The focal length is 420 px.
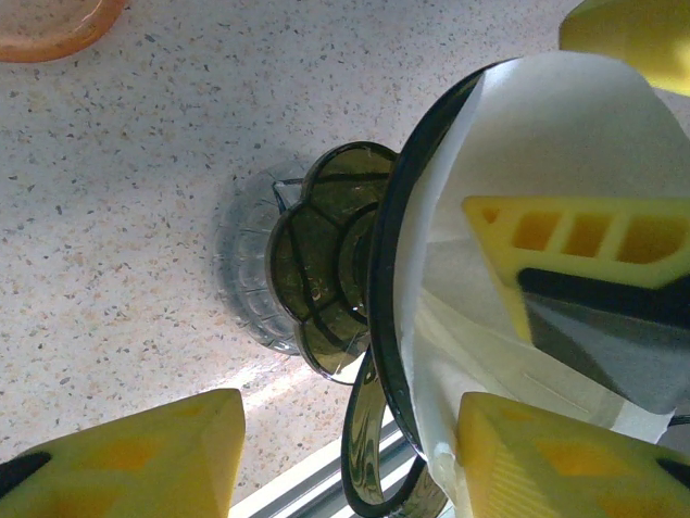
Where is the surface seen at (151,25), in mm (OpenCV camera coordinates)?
(-99, -119, 213)

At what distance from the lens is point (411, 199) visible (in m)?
0.078

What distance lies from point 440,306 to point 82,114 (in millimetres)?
197

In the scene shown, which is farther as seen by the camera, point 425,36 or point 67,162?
point 425,36

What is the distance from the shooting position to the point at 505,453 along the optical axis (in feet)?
0.219

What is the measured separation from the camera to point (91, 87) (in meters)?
0.202

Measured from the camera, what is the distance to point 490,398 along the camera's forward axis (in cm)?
8.3

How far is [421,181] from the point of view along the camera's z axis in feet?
0.261

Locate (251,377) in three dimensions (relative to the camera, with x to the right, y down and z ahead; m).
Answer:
(-0.054, 0.069, 0.245)

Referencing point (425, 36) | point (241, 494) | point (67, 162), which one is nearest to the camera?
point (67, 162)

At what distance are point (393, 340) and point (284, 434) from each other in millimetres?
205

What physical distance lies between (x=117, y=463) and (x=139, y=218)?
6.65 inches

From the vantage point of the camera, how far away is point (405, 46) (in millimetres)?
284

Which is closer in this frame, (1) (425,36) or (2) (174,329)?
(2) (174,329)

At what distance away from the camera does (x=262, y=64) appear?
240 mm

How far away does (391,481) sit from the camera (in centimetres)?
29.6

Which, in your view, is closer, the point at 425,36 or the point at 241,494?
the point at 241,494

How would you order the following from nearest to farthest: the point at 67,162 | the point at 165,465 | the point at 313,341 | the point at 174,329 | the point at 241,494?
the point at 165,465 → the point at 313,341 → the point at 67,162 → the point at 174,329 → the point at 241,494

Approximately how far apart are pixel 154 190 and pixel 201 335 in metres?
0.081

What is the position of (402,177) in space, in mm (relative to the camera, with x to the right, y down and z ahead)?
(11, -15, 78)

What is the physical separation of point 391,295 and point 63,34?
215 millimetres

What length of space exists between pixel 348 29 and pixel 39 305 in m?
0.231

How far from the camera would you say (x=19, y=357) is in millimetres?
194
